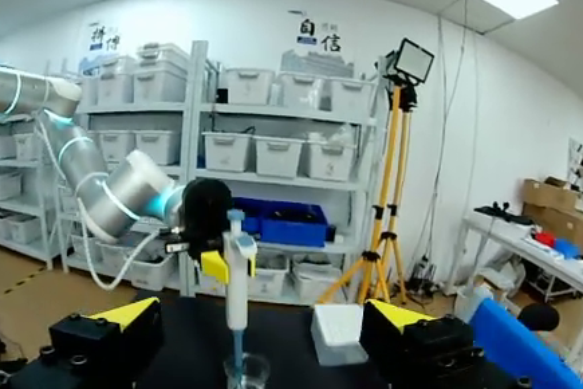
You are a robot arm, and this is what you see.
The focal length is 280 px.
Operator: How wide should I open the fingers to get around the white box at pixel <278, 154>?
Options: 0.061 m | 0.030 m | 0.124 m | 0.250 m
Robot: 0.250 m
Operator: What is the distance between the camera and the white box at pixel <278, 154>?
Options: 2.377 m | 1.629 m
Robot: 1.629 m
